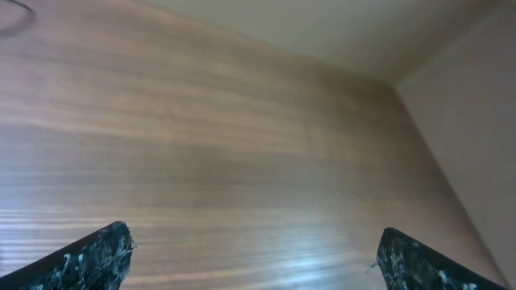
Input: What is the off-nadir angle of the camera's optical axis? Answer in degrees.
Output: 43 deg
